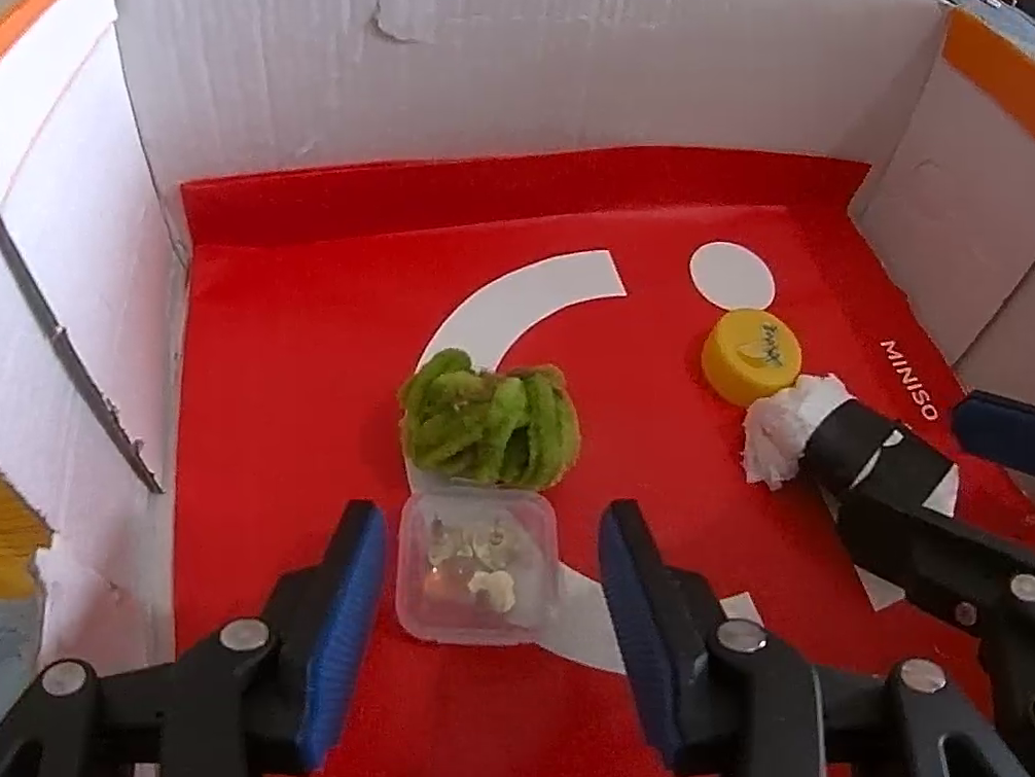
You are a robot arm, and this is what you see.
Question: Quick check: the fuzzy green coil wider than 1 cm?
Answer: Yes.

Question: What does the fuzzy green coil measure lengthwise?
Answer: 4.0 cm.

Question: Need the farther of the fuzzy green coil and the yellow cap from the camera.
Answer: The yellow cap.

Question: Distance of the yellow cap near [749, 355] relative to the fuzzy green coil near [509, 430]?
Answer: 8.2 cm.

